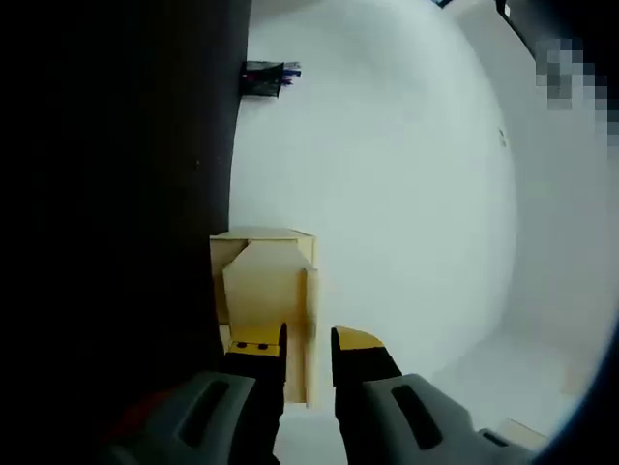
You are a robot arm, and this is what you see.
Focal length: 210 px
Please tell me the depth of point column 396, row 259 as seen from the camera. Estimated at 17.4 inches.
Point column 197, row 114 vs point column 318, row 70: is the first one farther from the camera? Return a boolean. False
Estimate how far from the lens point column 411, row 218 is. Approximately 17.8 inches.
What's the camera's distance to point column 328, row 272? The camera is 15.6 inches from point column 328, row 272.
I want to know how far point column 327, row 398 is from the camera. Looks like 16.4 inches.
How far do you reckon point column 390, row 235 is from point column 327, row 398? About 18.0 inches apart.
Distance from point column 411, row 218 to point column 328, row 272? Approximately 9.5 inches.
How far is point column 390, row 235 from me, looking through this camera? The depth is 17.1 inches.
